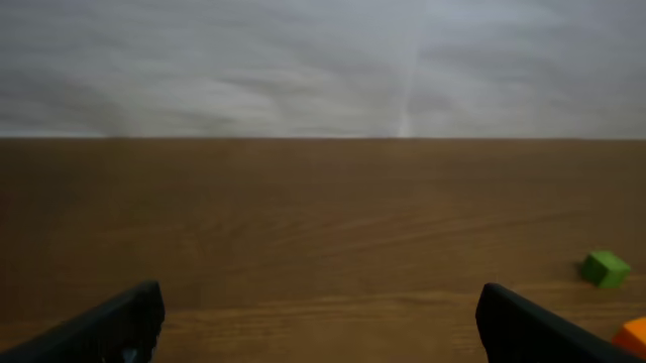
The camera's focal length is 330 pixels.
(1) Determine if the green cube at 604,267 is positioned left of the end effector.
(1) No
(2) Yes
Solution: (1)
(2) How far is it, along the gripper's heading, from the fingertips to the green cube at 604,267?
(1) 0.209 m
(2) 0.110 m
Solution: (1)
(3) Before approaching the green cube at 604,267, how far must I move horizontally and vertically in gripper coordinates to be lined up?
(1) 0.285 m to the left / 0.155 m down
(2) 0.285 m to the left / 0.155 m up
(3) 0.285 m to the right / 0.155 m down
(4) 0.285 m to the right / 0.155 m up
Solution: (3)
